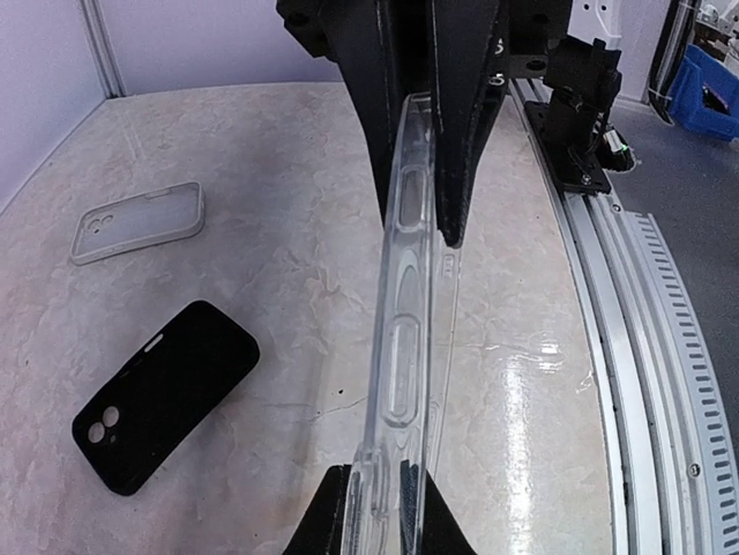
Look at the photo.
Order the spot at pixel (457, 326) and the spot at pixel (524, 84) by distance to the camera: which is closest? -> spot at pixel (457, 326)
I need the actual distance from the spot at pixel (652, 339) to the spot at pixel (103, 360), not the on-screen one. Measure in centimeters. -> 45
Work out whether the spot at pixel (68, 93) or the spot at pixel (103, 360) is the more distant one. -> spot at pixel (68, 93)
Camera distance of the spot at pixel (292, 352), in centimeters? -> 29
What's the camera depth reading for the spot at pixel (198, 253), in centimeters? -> 35
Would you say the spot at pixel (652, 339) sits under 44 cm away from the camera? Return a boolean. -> true
